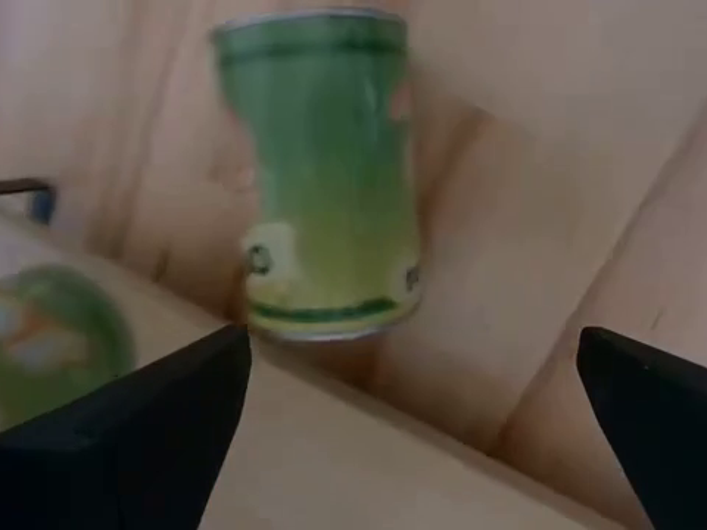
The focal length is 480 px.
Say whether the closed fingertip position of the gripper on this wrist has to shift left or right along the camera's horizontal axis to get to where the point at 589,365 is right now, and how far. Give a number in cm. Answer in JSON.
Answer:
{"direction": "right", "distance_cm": 3.5}

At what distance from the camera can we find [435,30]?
0.610 feet

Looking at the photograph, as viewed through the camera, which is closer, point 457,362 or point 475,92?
point 475,92

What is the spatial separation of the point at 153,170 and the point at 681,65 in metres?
0.23

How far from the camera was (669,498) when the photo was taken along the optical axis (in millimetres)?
77

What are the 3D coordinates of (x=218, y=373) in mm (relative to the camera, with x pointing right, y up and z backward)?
(-25, -20, -90)

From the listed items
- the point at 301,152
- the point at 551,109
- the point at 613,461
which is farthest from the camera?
the point at 613,461

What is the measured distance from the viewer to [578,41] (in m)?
0.17

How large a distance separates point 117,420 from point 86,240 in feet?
0.70

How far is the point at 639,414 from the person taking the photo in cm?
8.4

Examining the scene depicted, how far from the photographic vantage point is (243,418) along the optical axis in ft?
0.65

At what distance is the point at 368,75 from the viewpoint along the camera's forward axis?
0.14m

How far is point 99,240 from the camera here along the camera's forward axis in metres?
0.25

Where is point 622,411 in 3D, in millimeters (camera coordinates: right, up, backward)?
(52, -28, -89)

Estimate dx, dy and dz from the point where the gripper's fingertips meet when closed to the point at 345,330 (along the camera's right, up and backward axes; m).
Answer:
(-0.019, -0.001, -0.043)

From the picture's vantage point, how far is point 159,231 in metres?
0.24

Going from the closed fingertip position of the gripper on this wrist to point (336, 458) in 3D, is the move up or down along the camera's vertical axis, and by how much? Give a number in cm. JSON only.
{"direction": "down", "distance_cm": 5.9}

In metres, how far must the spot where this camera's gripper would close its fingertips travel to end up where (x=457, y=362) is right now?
0.12

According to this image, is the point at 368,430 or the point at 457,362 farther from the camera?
the point at 457,362

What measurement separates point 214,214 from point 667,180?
0.20 metres

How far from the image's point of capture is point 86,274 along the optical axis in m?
0.20

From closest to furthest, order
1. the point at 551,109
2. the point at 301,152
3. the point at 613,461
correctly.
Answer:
1. the point at 301,152
2. the point at 551,109
3. the point at 613,461

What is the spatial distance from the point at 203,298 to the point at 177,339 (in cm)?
4.7

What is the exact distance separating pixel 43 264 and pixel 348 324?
0.435ft

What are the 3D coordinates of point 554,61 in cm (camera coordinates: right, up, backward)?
(7.7, 7.8, -17.9)

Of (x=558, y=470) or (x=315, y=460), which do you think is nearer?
(x=315, y=460)

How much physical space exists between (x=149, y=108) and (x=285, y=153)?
0.372ft
